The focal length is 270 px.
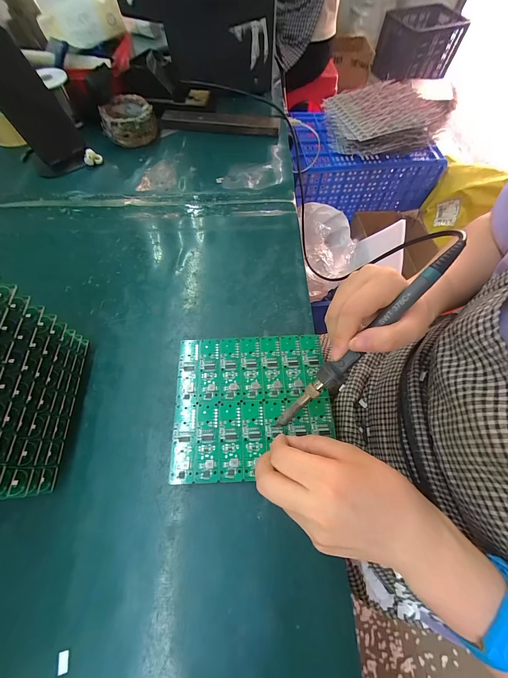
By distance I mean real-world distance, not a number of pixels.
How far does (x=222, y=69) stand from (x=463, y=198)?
99.9 centimetres

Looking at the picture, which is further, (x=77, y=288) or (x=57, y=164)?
(x=57, y=164)

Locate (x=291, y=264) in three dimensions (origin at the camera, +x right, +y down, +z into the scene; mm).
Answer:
(49, -97, 351)

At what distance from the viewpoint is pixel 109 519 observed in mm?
228

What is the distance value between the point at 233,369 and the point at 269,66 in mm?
592

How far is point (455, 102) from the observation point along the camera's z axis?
1.928 metres

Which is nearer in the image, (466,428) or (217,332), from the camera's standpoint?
(466,428)

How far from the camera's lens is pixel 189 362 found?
27.9 cm

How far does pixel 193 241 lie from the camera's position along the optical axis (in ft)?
1.201

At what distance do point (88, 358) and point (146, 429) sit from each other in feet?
0.357

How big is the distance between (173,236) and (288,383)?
0.260 meters

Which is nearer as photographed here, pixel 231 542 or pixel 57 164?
pixel 231 542

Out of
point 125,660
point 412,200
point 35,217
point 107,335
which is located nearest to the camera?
point 125,660

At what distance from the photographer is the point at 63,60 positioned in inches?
17.10

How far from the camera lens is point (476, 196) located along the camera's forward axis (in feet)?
3.312

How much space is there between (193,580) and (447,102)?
2896mm

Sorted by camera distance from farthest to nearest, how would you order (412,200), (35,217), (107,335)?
(412,200) > (35,217) > (107,335)

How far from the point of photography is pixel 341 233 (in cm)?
93.6

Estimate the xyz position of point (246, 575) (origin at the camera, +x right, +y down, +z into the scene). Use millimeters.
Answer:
(-6, 189, 212)

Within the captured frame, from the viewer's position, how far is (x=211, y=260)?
351mm

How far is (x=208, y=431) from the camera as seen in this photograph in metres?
0.250

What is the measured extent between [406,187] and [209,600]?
1315mm

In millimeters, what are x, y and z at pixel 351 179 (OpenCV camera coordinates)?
(364, -595, 994)
